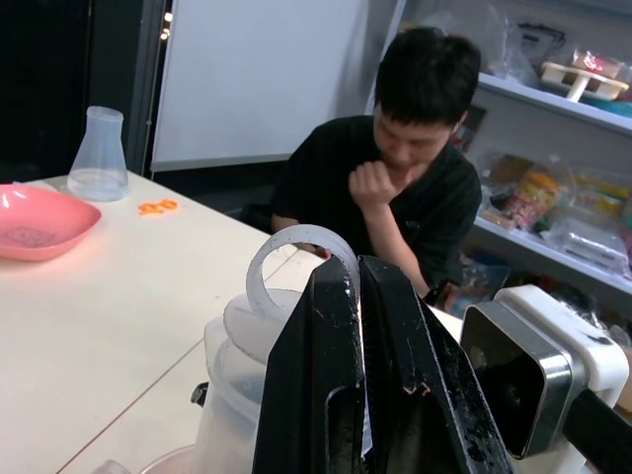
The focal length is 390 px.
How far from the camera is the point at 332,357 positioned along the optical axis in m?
0.063

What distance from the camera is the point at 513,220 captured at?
1510 millimetres

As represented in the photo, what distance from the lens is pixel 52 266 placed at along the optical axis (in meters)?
0.436

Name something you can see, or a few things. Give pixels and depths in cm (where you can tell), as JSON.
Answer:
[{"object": "plunger ring", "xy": [286, 247]}, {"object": "person", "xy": [414, 178], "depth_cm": 77.9}]

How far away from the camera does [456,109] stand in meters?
0.604

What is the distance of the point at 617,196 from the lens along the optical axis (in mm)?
1451

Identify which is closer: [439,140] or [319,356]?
[319,356]

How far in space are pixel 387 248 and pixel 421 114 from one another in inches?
11.90

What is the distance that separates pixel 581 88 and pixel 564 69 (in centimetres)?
8.4

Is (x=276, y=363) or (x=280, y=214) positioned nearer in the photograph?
(x=276, y=363)

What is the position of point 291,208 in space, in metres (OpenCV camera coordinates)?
(-0.054, -0.081, 0.956)

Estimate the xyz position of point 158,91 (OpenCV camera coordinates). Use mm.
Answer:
(-375, -365, 932)

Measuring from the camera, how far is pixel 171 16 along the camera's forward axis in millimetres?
871

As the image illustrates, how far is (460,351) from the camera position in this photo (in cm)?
6.8

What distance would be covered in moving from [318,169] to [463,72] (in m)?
0.386

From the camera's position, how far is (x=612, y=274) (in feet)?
4.237

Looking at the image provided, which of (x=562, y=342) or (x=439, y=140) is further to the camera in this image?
(x=439, y=140)

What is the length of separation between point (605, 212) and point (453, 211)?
1027 mm
